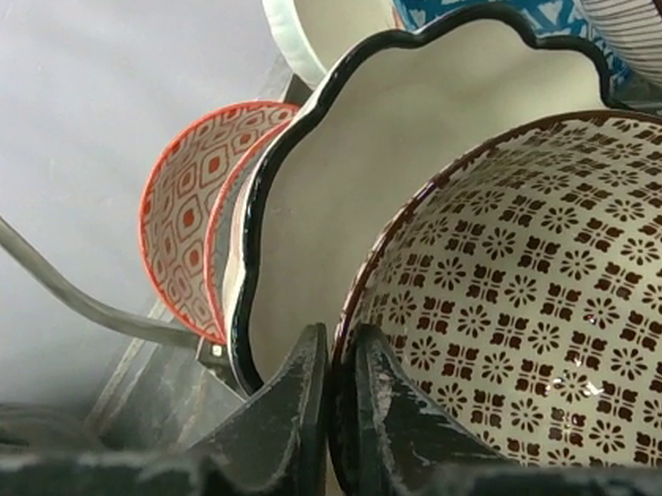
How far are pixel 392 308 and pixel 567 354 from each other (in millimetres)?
55

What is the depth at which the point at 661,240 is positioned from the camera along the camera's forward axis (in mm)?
156

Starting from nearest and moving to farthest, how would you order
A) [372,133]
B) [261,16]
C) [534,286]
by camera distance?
[372,133] < [534,286] < [261,16]

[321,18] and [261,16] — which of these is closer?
[321,18]

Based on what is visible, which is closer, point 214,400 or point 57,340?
point 214,400

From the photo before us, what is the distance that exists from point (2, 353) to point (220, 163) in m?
0.39

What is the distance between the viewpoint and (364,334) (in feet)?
0.44

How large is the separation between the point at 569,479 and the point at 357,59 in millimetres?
115

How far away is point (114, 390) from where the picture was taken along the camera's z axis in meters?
0.61

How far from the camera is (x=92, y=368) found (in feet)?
1.95

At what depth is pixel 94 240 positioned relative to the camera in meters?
0.52

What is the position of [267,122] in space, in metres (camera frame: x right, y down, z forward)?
(-0.028, -0.055, 0.273)

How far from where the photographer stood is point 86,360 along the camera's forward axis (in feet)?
1.93

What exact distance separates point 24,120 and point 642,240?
42.9 centimetres

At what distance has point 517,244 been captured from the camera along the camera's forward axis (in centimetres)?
16.2

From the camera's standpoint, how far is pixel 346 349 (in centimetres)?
12.9

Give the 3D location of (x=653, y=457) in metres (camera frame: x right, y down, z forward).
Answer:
(0.086, 0.056, 0.160)

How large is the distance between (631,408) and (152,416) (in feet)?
1.52

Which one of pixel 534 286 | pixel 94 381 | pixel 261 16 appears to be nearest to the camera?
pixel 534 286

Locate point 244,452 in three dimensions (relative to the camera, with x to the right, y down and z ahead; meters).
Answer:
(-0.011, 0.026, 0.077)

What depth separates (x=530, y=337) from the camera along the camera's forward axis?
0.17 metres

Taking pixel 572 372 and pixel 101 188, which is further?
pixel 101 188

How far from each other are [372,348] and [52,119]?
16.10 inches
